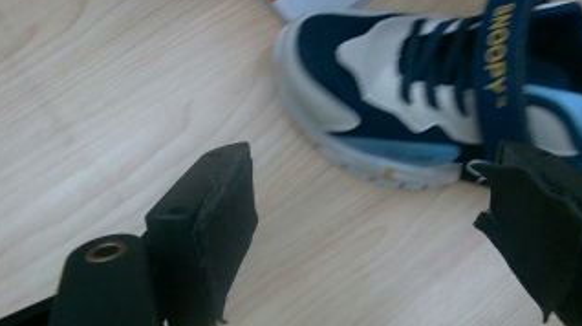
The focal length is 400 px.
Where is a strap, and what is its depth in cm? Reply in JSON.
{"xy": [500, 57], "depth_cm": 16.5}
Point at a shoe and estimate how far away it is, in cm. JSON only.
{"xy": [410, 88], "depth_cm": 19.4}
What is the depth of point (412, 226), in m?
0.240
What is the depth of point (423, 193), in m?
0.244
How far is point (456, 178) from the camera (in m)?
0.221
